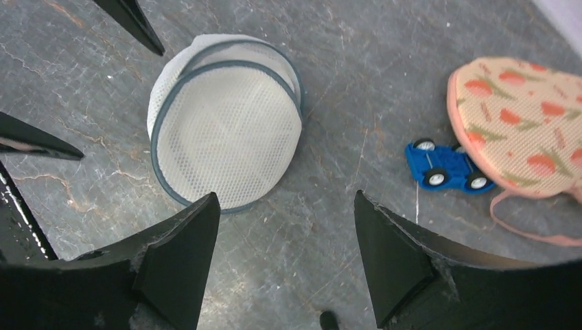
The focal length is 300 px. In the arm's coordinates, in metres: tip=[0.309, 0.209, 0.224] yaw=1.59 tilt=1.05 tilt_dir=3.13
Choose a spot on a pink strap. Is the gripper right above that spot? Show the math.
Pink strap: pixel (559, 240)
Going straight down, the gripper lands at: (280, 209)
Error right in the image ≈ 0.345 m
Error up in the image ≈ -0.040 m
Image right, in the arm's axes = (cos(yaw), sin(yaw)) = (cos(1.59), sin(1.59)) = (-0.019, 1.000)
Image up, in the arm's axes = (-sin(yaw), cos(yaw)) = (-1.000, -0.019)
Move = error right × image right + error up × image up = 0.345 × (-0.019, 1.000) + (-0.040) × (-1.000, -0.019) = (0.033, 0.346) m
Goal = tip + move = (0.309, 0.209) + (0.033, 0.346) = (0.342, 0.555) m
Length of the move = √(0.033² + 0.346²) = 0.348 m
Lined up (within 0.02 m)? 0.348 ≥ 0.02, so no
